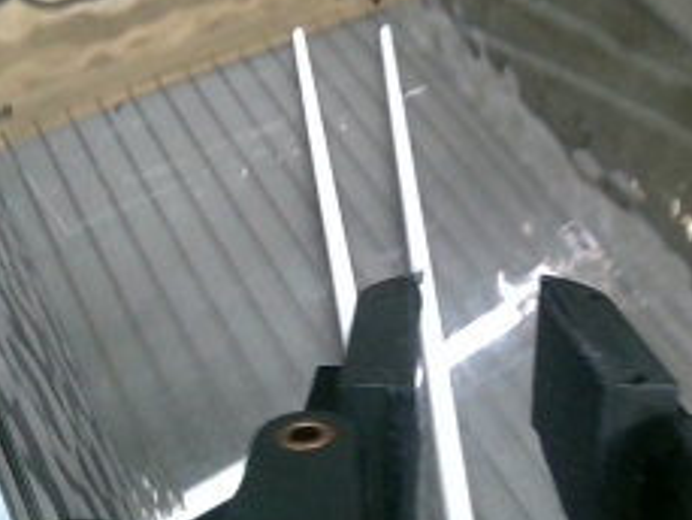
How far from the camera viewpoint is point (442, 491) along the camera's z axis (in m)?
0.164

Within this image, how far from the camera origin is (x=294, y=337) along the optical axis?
18.8cm

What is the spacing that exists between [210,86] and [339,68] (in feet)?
0.150

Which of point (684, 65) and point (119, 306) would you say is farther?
point (119, 306)

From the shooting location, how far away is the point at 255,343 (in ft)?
0.615

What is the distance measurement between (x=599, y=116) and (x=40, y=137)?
0.176 m

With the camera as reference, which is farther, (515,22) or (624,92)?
(515,22)

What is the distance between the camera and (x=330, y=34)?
0.250 metres

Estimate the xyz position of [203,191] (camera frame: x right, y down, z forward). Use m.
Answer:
(-0.044, -0.021, 0.214)

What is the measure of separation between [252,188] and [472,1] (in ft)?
0.325

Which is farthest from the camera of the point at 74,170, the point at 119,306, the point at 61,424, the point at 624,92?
the point at 74,170

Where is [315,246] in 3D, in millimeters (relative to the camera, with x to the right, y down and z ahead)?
(-9, -4, 203)

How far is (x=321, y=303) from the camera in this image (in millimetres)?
193

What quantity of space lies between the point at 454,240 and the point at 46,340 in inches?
4.57

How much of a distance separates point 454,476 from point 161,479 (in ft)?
0.244

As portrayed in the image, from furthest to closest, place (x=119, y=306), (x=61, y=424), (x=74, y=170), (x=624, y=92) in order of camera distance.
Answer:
1. (x=74, y=170)
2. (x=119, y=306)
3. (x=624, y=92)
4. (x=61, y=424)

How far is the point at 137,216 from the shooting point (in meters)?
0.209

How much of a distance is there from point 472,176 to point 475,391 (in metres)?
0.074

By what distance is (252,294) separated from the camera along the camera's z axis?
195mm

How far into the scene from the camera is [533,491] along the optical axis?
0.163 metres

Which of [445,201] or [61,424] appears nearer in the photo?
[61,424]

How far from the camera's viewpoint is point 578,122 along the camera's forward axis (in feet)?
0.642

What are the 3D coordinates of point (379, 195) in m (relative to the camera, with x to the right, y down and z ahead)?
(0.011, -0.021, 0.213)
